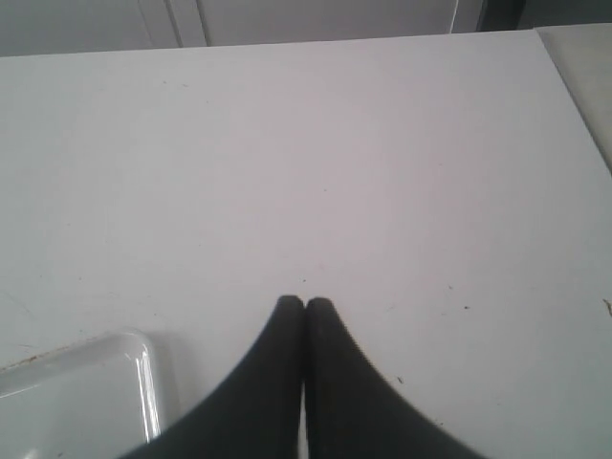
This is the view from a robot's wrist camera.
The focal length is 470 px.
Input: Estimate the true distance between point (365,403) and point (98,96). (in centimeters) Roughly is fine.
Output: about 57 cm
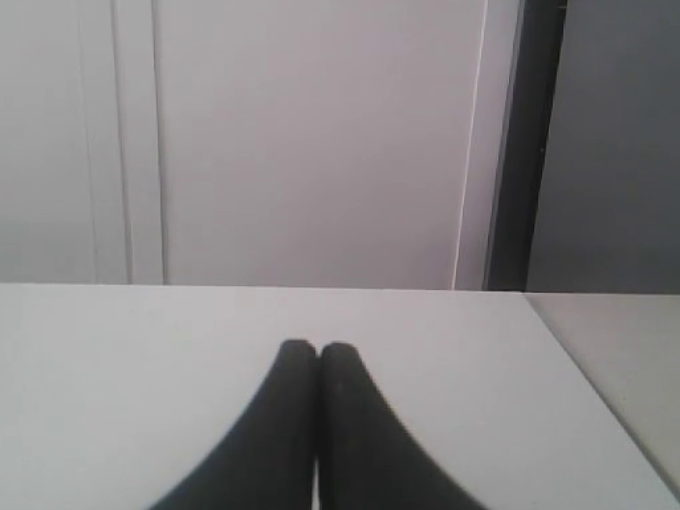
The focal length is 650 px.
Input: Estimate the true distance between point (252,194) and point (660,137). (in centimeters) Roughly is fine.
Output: about 59 cm
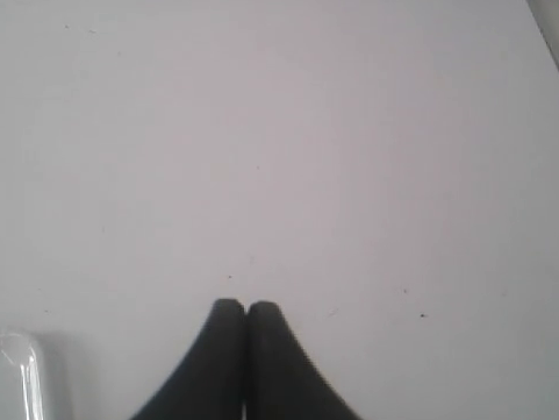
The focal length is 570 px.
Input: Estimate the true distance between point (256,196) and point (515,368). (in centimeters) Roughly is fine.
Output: about 20 cm
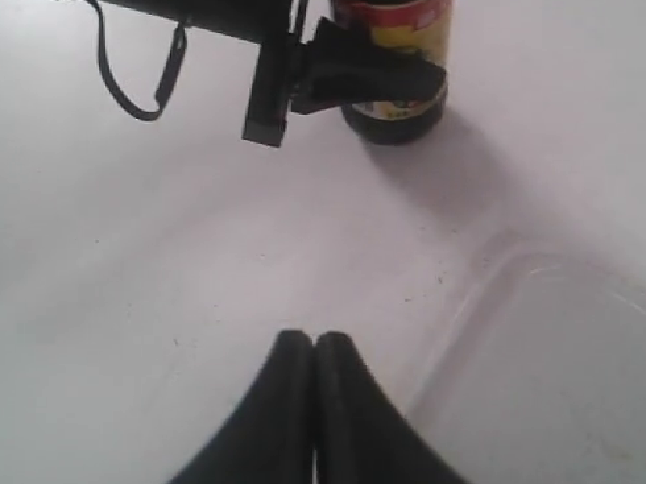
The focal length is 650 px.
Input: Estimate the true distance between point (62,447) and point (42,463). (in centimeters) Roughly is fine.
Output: about 1 cm
